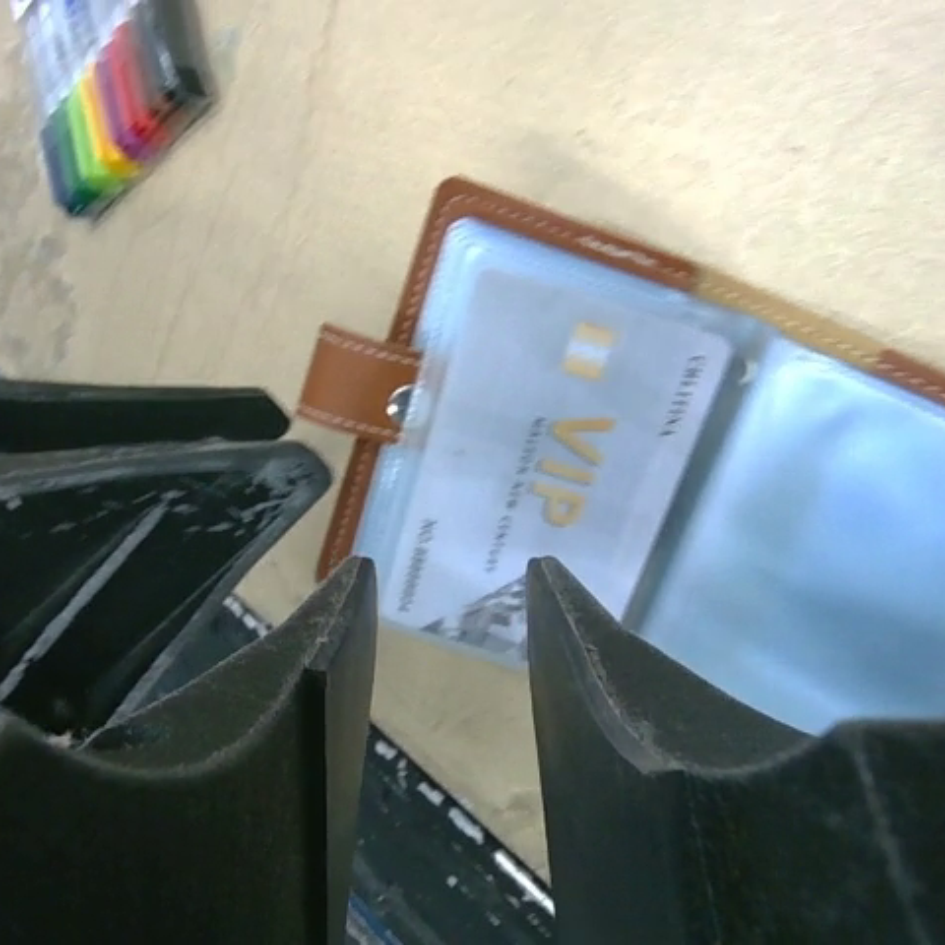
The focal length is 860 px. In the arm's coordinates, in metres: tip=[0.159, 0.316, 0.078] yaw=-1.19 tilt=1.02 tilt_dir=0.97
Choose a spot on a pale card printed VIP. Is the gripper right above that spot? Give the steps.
Pale card printed VIP: at (554, 473)
Going straight down, the gripper lands at: (609, 538)
Gap right in the image ≈ -0.008 m
Gap up in the image ≈ 0.014 m
Image right, in the arm's axes = (cos(yaw), sin(yaw)) = (cos(-1.19), sin(-1.19)) = (0.372, -0.928)
Image up, in the arm's axes = (-sin(yaw), cos(yaw)) = (0.928, 0.372)
Move = gap right × image right + gap up × image up = -0.008 × (0.372, -0.928) + 0.014 × (0.928, 0.372) = (0.010, 0.013) m
Goal = tip + move = (0.159, 0.316) + (0.010, 0.013) = (0.169, 0.329) m
Distance to move = √(0.010² + 0.013²) = 0.016 m
Lined up (within 0.02 m)? 0.016 < 0.02, so yes
